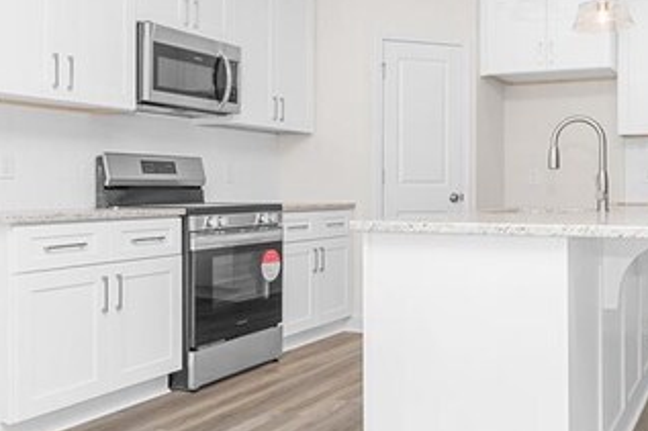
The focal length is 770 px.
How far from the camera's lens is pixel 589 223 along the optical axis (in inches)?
82.0

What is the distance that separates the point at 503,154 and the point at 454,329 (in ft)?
12.9

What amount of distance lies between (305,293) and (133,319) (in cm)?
141

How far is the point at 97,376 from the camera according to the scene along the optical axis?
3.39 metres

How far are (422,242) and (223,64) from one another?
242 cm

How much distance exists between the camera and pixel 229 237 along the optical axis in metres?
4.03

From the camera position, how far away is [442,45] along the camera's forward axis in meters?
5.37

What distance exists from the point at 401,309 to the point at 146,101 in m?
2.07

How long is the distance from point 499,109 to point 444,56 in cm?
77

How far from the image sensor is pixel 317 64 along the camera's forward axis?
17.7 feet

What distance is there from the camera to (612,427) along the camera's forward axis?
2.72m

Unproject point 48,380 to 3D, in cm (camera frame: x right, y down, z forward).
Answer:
(-104, 62, 318)

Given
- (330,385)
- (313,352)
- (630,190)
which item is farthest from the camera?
(630,190)

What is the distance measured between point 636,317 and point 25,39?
2.86m

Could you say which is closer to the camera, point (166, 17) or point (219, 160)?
point (166, 17)

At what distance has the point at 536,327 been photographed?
2130 millimetres

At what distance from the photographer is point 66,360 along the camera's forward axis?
325 cm

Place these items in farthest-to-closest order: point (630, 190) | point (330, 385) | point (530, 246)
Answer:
1. point (630, 190)
2. point (330, 385)
3. point (530, 246)

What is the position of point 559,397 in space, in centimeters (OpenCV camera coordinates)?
(65, 50, 211)

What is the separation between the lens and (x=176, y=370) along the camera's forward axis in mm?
3805

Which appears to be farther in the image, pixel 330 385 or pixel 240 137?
pixel 240 137

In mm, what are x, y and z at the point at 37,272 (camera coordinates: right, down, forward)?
(-1070, 204, 3112)

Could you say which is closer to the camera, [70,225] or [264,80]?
[70,225]
